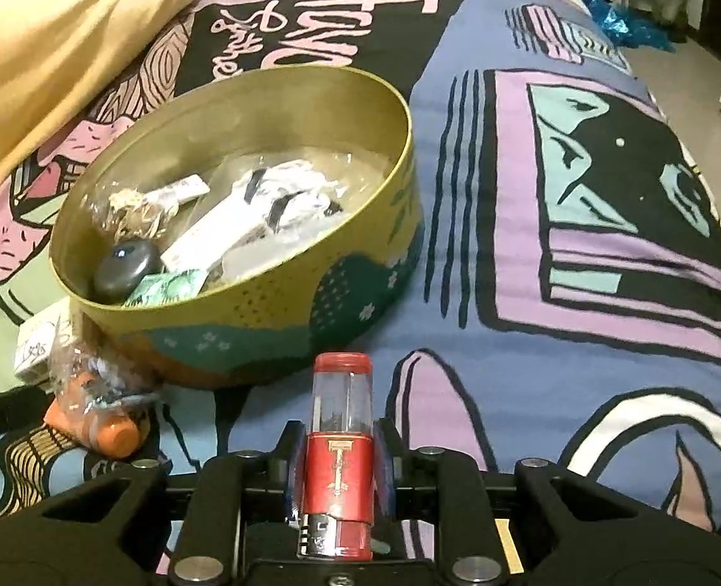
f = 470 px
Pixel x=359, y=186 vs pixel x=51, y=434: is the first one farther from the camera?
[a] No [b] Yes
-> b
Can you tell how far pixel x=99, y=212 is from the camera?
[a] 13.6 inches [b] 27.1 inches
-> a
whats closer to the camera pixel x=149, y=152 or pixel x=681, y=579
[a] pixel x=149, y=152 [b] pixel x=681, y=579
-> b
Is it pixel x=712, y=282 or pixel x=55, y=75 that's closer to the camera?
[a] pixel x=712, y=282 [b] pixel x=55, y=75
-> a
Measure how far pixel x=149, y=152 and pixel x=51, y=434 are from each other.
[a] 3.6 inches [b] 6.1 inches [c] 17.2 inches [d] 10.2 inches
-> d
